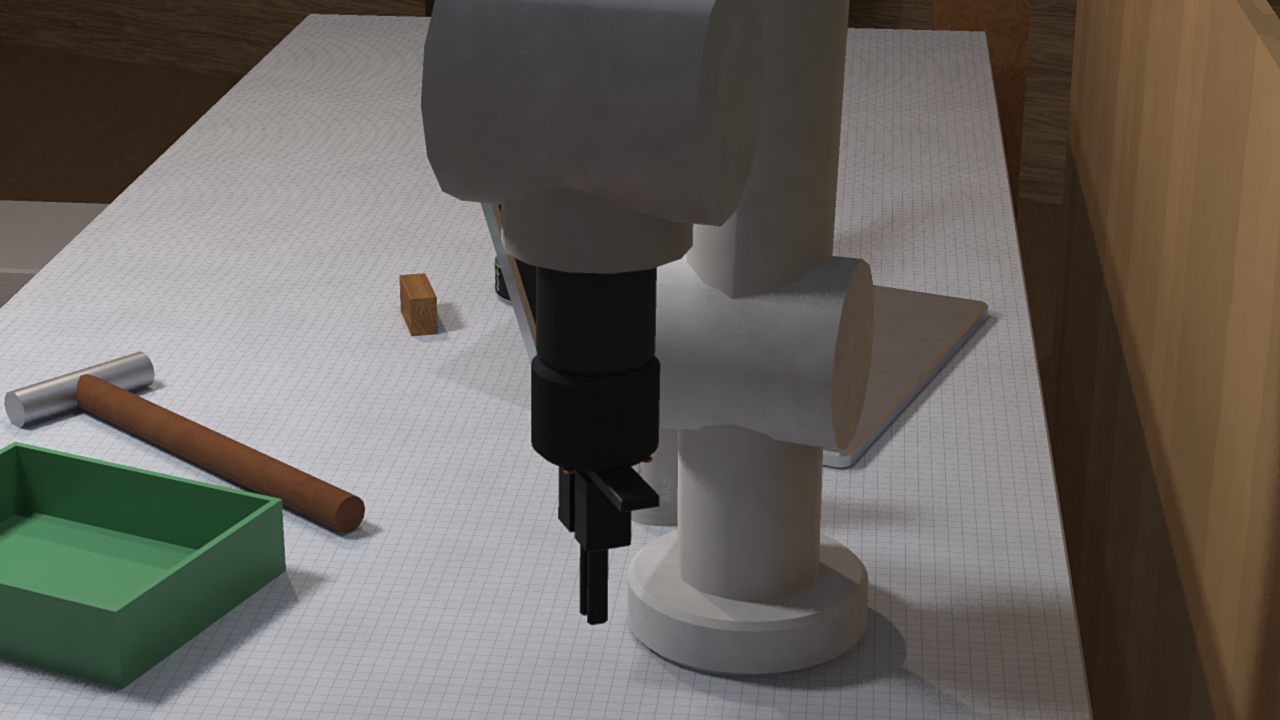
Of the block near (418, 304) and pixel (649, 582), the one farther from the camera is the block near (418, 304).
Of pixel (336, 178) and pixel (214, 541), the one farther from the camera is pixel (336, 178).
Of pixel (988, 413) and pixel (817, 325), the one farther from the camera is pixel (988, 413).
